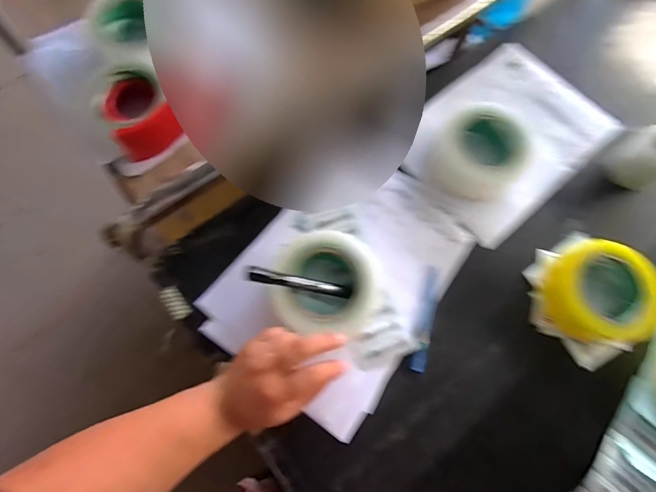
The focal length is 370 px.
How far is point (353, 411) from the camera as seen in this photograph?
416mm

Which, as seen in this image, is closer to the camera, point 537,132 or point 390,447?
point 390,447

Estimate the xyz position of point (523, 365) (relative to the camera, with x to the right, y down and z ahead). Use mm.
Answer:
(239, 146, 452)

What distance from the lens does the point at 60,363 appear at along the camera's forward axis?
4.896ft

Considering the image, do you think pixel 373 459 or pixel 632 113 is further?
pixel 632 113

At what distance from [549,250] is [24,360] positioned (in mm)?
1820

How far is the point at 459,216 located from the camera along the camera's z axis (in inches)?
19.65

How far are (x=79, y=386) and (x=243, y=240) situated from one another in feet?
5.171

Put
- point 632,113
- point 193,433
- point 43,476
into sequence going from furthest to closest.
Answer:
point 632,113, point 193,433, point 43,476

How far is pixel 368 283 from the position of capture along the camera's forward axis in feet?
1.379

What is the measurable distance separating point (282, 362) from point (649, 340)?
1.431ft

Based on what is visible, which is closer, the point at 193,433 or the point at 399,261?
the point at 193,433

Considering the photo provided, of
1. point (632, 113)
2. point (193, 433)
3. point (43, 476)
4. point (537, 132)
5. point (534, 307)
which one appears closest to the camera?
point (43, 476)

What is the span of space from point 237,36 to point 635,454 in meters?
0.789

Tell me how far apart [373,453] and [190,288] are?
29.0 centimetres

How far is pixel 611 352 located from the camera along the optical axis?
44.3 centimetres

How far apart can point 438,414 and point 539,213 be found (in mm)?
296

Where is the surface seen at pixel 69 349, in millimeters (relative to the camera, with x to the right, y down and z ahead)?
(-1002, 403, 1438)

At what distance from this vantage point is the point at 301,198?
0.468 m

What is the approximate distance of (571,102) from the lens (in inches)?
21.91

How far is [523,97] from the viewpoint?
549 mm

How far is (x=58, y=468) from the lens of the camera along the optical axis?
315mm

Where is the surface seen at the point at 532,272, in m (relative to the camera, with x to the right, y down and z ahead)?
(0.260, 0.033, 0.471)
